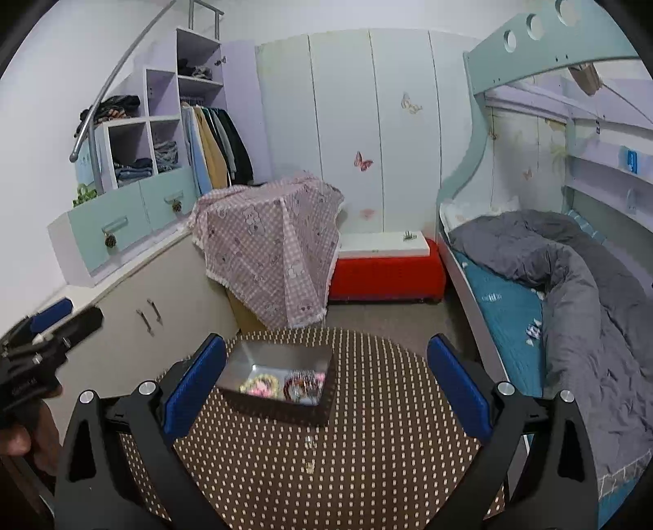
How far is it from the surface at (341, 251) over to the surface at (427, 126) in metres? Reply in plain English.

Roughly 0.98 m in a straight line.

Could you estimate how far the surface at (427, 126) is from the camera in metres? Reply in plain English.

Depth: 1.31 m.

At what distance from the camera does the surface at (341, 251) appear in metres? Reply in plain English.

Roughly 1.52 m.

